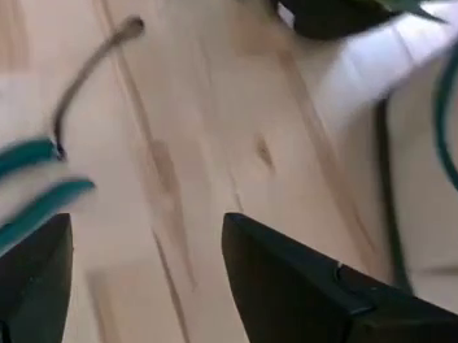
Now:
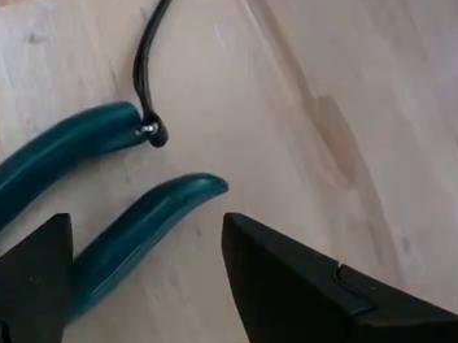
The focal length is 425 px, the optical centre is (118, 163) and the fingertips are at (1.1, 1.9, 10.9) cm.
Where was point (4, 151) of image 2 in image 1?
out of view
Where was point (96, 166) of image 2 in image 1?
[27, 169]
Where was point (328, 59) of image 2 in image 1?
[166, 120]
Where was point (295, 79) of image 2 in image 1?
[145, 130]
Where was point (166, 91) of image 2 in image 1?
[71, 133]
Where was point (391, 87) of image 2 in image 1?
[198, 139]
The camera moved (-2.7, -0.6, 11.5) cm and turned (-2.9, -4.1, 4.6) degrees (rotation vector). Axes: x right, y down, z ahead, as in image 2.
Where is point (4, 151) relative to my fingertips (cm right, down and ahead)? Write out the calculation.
Match in image 1: out of view, so can't triangulate
Estimated depth ≈ 13.3 cm
Right of the camera = (x − centre x) × depth ÷ focal length = (4 − 118) × 13.3 ÷ 425 = -3.6 cm
Down from the camera = (y − centre y) × depth ÷ focal length = (151 − 163) × 13.3 ÷ 425 = -0.4 cm
Offset = (right, down, depth) − fingertips = (-3.6, -0.4, 13.3) − (1.1, 1.9, 10.9) = (-4.7, -2.3, 2.4) cm
Between the fingers? no
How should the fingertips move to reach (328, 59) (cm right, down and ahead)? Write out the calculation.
Match in image 1: (166, 120)
Lens distortion: small
Corrected for the turn = (166, 120) rotated by (2.9, 4.1, -4.6) degrees = (193, 93)
Shift in x = 193 − 328 = -135 px
Pixels from centre = 193 − 118 = 75 px
Depth = (focal length × move right − pixels from centre × move ahead) ÷ shift = (425 × (-2.7) − 75 × 11.5) ÷ (-135) = (-1147.5 − 862.5) ÷ (-135) = -2010 ÷ (-135) = 14.9 cm
Right of the camera = (x − centre x) × depth ÷ focal length = (328 − 118) × 14.9 ÷ 425 = 7.4 cm
Down from the camera = (y − centre y) × depth ÷ focal length = (59 − 163) × 14.9 ÷ 425 = -3.6 cm
Offset = (right, down, depth) − fingertips = (7.4, -3.6, 14.9) − (1.1, 1.9, 10.9) = (6.3, -5.5, 4.0) cm
Between the fingers? no
